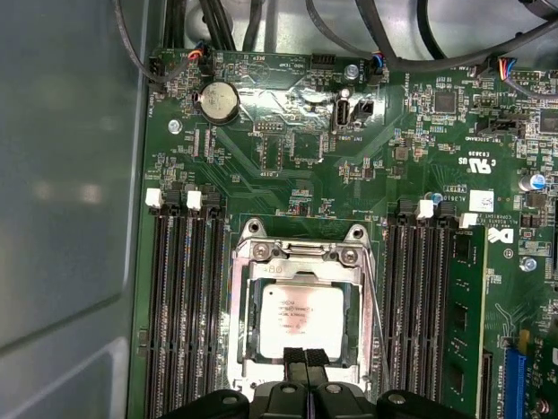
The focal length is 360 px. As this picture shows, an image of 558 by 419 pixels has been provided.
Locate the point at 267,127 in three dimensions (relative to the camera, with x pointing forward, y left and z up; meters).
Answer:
(0.194, 0.006, 0.044)

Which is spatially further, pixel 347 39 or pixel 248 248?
pixel 347 39

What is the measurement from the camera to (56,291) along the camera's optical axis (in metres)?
0.128

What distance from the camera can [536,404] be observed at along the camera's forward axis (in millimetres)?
167

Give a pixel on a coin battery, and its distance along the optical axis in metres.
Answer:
(217, 101), 0.188 metres

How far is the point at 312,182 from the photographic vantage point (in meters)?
0.192

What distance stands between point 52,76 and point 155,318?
0.408 feet

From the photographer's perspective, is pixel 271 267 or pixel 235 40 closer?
pixel 271 267

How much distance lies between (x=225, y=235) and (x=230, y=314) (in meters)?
0.042

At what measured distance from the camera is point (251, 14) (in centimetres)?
21.1

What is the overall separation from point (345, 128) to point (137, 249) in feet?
0.426

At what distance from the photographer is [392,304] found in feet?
0.616

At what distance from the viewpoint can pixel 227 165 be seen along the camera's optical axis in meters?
0.193

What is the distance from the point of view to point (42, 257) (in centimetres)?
11.9

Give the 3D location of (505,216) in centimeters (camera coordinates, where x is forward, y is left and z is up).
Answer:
(19.1, -12.3, -0.4)

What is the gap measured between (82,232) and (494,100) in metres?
0.216

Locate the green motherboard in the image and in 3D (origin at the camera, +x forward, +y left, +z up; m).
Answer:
(287, 163), at (0.193, -0.005, 0.025)

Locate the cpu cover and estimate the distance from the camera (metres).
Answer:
(247, 316), 0.188 metres

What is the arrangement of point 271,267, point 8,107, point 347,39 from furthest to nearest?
point 347,39 > point 271,267 > point 8,107

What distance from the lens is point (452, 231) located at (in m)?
0.182
